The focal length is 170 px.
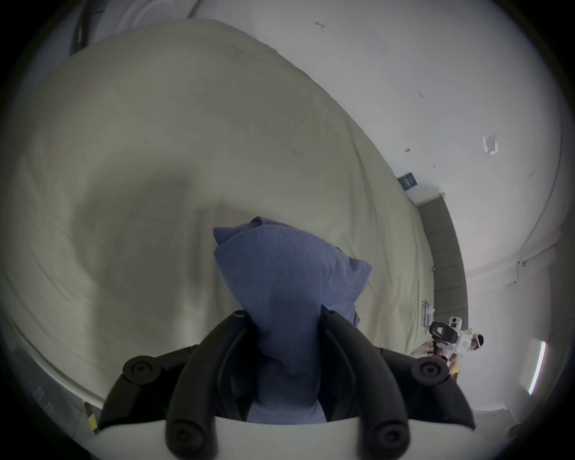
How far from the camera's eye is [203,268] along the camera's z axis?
0.459ft

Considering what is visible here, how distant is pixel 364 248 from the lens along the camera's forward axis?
350 millimetres

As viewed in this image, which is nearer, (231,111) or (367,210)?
(231,111)

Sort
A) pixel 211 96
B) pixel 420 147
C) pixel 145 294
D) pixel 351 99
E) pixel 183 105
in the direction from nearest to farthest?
pixel 145 294, pixel 183 105, pixel 211 96, pixel 351 99, pixel 420 147

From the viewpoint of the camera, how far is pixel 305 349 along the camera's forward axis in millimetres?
78

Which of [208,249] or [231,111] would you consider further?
[231,111]

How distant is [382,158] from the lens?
0.92 m

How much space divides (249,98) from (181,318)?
0.36 m

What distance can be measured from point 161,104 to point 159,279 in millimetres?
219

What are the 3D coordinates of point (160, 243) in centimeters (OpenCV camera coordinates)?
(-10.9, 1.2, 11.9)

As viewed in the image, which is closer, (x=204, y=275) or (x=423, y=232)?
(x=204, y=275)

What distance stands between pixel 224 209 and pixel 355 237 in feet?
0.87

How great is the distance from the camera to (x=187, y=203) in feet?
0.48

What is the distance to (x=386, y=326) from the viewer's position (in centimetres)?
34.9

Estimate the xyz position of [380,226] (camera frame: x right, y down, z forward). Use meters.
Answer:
(0.273, -0.011, 0.454)

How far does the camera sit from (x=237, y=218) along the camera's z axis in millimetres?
177

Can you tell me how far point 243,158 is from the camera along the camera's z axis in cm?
20.7

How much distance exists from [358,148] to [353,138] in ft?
0.17

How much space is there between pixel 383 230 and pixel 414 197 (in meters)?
1.32

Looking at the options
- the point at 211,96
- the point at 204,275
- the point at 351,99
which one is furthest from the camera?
the point at 351,99

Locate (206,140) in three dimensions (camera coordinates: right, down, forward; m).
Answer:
(-0.100, -0.110, 0.176)

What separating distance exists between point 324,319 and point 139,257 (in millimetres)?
146

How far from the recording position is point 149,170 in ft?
0.41
